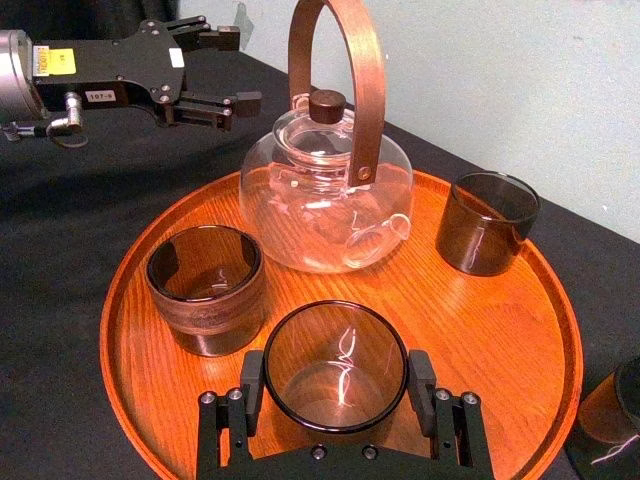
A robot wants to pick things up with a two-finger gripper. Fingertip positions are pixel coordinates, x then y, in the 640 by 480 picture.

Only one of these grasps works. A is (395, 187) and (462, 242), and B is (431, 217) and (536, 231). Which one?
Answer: B

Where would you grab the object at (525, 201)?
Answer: [[431, 209], [541, 241]]

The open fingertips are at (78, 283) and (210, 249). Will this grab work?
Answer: No

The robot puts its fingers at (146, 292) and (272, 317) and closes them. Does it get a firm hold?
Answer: Yes

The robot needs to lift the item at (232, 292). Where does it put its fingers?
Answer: [[142, 311], [279, 273]]

